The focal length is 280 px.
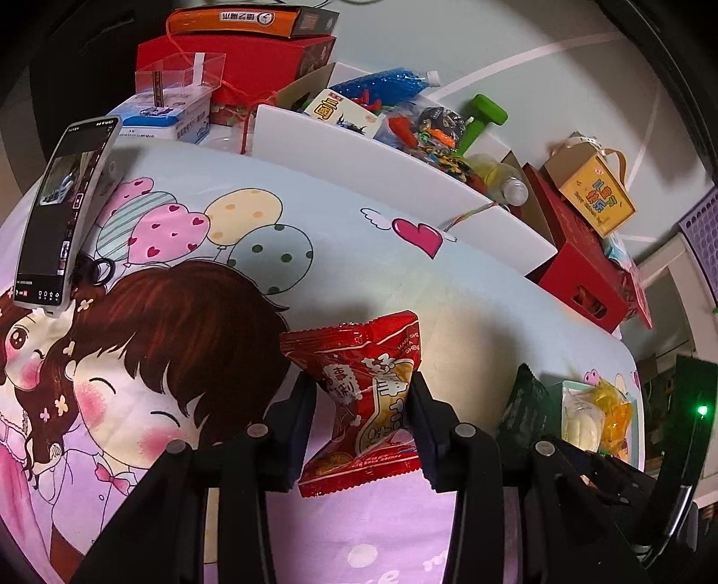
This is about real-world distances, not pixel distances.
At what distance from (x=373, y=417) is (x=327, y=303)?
0.101 metres

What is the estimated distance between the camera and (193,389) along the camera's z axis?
0.434 ft

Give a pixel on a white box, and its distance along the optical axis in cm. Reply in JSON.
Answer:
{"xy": [404, 179], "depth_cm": 26.9}

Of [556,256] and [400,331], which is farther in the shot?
[556,256]

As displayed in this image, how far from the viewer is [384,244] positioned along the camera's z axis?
23.2 centimetres

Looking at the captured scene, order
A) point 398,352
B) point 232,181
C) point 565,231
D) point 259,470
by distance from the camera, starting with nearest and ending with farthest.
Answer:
point 259,470 < point 398,352 < point 232,181 < point 565,231

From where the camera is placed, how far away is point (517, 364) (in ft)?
0.769

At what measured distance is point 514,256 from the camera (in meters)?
0.323

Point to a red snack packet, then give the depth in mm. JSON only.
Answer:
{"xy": [365, 395], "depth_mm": 103}

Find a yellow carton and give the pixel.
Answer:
(592, 195)

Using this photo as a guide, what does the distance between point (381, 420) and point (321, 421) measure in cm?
6.3

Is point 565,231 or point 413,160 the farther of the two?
point 565,231

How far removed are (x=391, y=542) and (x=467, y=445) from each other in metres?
0.127

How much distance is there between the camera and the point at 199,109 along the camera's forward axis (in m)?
0.265

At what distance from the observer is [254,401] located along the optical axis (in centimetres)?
14.5

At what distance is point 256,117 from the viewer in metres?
0.228

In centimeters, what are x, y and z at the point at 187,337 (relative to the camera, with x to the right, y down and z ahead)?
(-10.3, 1.7, 14.4)

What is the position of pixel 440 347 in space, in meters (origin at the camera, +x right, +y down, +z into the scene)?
(0.065, 0.030, 0.208)

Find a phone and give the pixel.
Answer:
(67, 211)

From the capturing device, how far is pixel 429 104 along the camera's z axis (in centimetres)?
41.2

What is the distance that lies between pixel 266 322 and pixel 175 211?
4.87 inches
